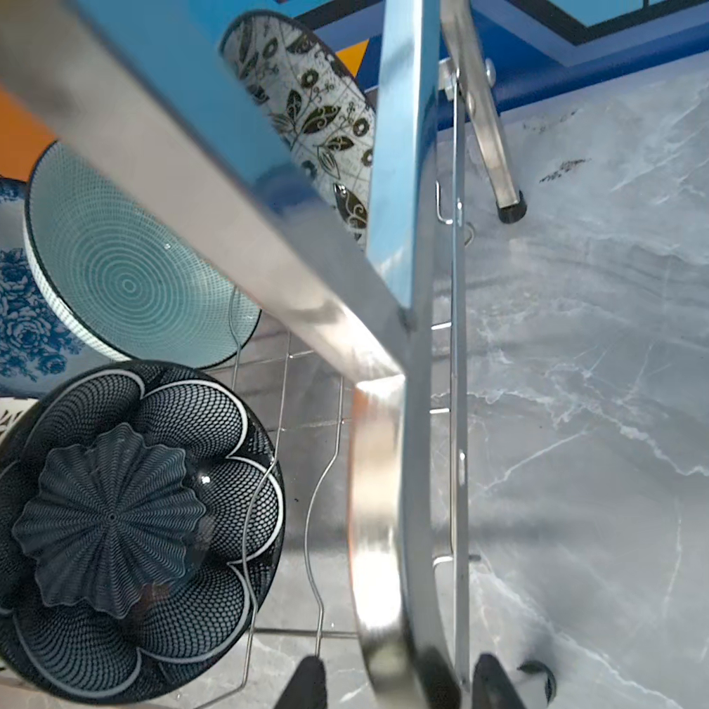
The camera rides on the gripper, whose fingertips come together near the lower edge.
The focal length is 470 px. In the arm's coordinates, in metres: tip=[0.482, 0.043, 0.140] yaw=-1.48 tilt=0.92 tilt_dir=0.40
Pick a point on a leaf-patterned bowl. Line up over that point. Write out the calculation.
Leaf-patterned bowl: pixel (303, 89)
Going straight down, the gripper lands at: (402, 681)
Error right in the picture ≈ -0.054 m
Error up in the picture ≈ 0.214 m
Picture right, in the arm's axes = (cos(yaw), sin(yaw)) = (cos(-1.48), sin(-1.48)) = (0.091, -0.996)
Picture up, in the arm's axes = (-sin(yaw), cos(yaw)) = (0.996, 0.091)
Move = error right × picture right + error up × picture up = -0.054 × (0.091, -0.996) + 0.214 × (0.996, 0.091) = (0.208, 0.073) m
Target = tip + move = (0.482, 0.043) + (0.208, 0.073) = (0.690, 0.116) m
Length of the move = √(0.208² + 0.073²) = 0.220 m
Already lined up (within 0.02 m)? 0.220 ≥ 0.02, so no
